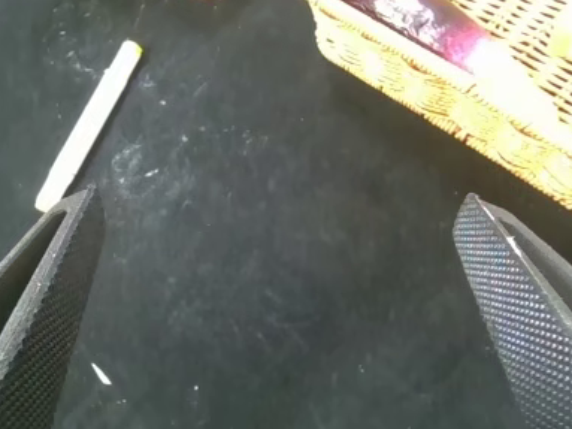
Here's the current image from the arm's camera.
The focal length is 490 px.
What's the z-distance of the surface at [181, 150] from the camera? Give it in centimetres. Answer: 35.9 centimetres
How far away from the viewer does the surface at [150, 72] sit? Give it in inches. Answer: 15.2 inches
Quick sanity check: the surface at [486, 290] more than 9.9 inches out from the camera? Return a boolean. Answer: false
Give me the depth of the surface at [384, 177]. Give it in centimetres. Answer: 31.1 centimetres
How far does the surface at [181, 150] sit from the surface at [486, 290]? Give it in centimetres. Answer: 28.3 centimetres
